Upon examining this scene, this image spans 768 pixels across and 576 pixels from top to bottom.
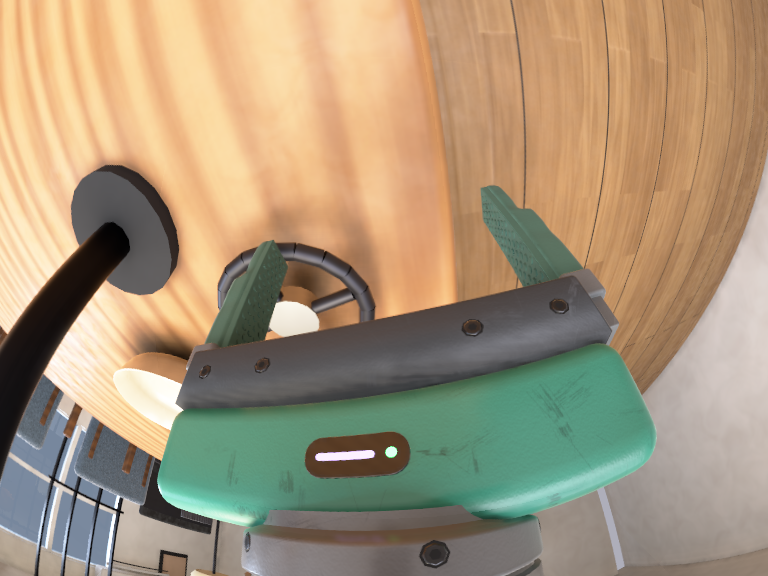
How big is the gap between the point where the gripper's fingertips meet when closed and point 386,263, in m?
0.076

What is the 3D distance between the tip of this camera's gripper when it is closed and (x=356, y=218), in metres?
0.053

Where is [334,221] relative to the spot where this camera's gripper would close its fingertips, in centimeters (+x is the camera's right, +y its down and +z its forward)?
(-3.1, -1.5, 4.9)

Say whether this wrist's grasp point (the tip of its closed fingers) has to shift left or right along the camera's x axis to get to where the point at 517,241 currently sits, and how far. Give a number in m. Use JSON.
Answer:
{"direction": "right", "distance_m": 0.054}

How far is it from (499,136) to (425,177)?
854mm

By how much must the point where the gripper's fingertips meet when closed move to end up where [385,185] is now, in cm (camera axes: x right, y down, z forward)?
(0.5, -3.5, 3.4)

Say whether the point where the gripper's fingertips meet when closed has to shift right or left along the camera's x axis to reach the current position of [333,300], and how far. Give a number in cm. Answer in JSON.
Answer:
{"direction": "left", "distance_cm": 3.0}

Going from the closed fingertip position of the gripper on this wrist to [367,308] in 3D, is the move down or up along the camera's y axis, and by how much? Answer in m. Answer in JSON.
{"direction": "down", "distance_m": 0.045}

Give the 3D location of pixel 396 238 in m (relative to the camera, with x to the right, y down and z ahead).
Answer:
(0.009, -0.036, 0.210)

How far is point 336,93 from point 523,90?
91.3 centimetres

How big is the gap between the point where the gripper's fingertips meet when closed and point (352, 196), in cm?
5.1

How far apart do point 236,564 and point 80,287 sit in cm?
669.1

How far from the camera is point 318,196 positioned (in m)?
0.185

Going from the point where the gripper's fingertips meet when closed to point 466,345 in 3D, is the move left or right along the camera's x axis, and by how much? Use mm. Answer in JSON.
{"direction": "right", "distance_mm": 20}

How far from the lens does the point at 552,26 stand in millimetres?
558

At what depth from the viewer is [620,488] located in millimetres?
2923

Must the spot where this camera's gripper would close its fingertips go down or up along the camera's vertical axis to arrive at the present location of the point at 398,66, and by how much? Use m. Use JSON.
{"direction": "up", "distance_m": 0.095}

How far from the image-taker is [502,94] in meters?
0.735

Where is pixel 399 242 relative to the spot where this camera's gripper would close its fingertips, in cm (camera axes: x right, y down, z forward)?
(1.5, -0.2, 6.3)

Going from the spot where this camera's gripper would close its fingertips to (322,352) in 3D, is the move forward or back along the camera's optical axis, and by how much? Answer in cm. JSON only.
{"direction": "back", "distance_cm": 8.4}
